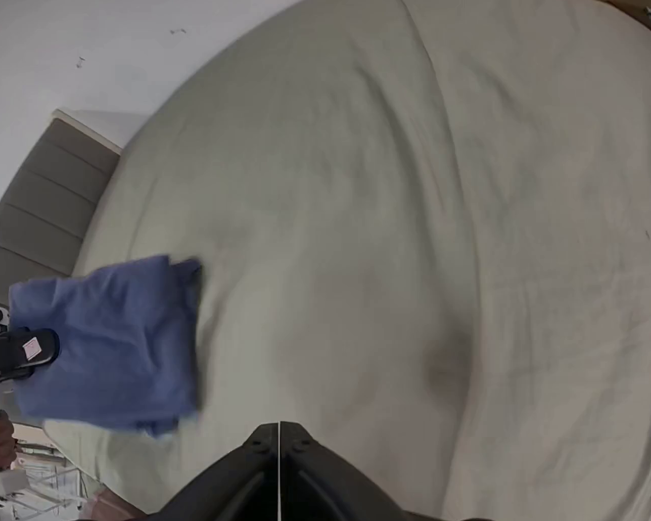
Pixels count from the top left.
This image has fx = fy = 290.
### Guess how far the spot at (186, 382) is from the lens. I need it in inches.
8.3 inches

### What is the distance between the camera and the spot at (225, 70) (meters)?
0.606 meters

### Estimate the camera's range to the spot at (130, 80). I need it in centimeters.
79.1 centimeters

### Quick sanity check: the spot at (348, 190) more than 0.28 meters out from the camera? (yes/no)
no

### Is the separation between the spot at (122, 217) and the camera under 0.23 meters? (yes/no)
no

